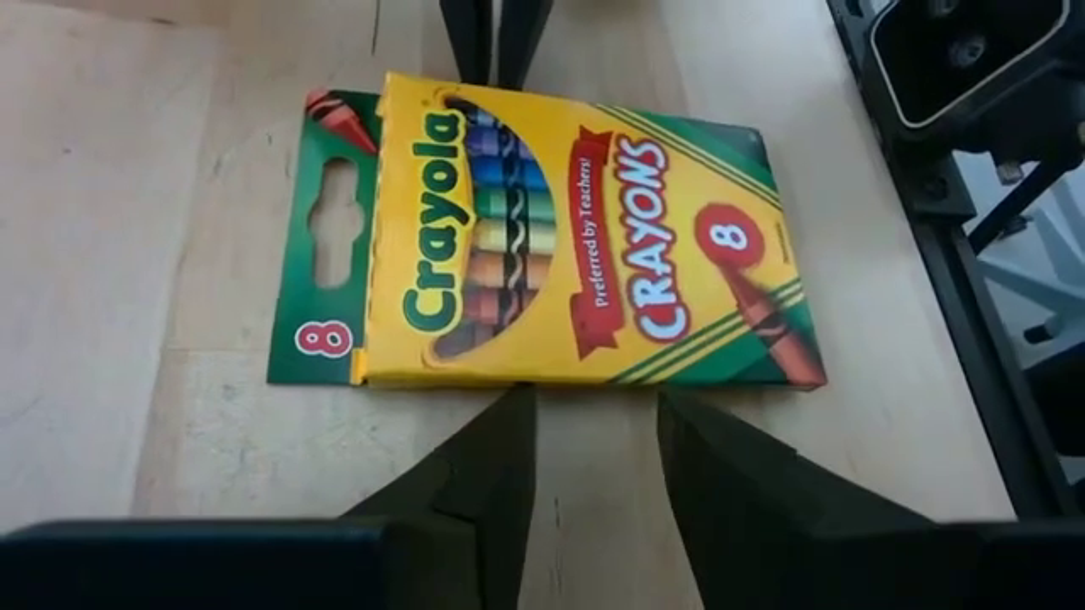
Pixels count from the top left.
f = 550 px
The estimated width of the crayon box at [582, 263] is 9.3 cm.
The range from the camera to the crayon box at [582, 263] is 11.3 cm.
